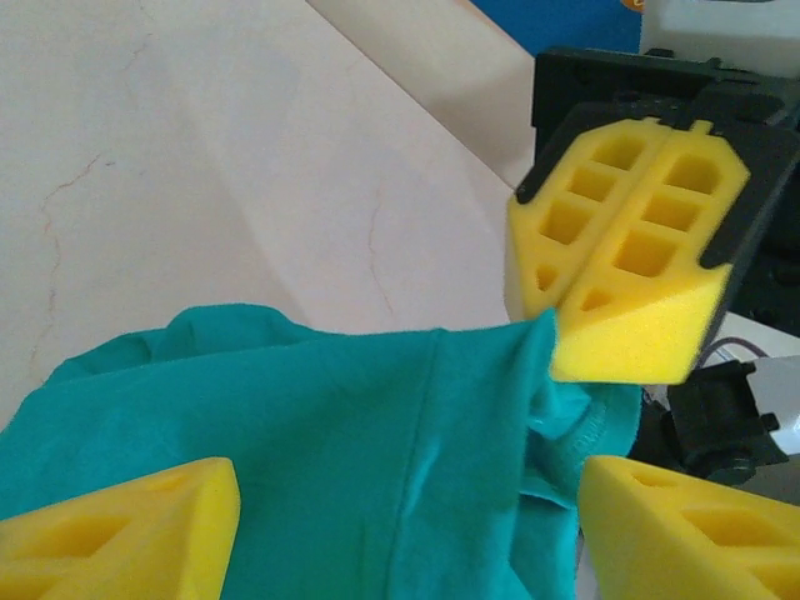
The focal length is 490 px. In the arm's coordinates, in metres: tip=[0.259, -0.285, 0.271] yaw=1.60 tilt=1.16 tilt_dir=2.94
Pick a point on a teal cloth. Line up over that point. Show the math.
Teal cloth: pixel (406, 463)
Where the gripper would land: (393, 492)
Error right in the picture ≈ 0.002 m
Error up in the picture ≈ 0.006 m
Picture right, in the arm's axes = (cos(yaw), sin(yaw)) = (cos(1.60), sin(1.60)) = (-0.029, 1.000)
Picture up, in the arm's axes = (-sin(yaw), cos(yaw)) = (-1.000, -0.029)
Move = error right * picture right + error up * picture up = 0.002 * (-0.029, 1.000) + 0.006 * (-1.000, -0.029) = (-0.006, 0.002) m
New position = tip + move = (0.259, -0.285) + (-0.006, 0.002) = (0.253, -0.283) m
Distance to move = sqrt((-0.006)^2 + 0.002^2) = 0.006 m
Lined up to begin with (within 0.02 m)? 0.006 < 0.02, so yes
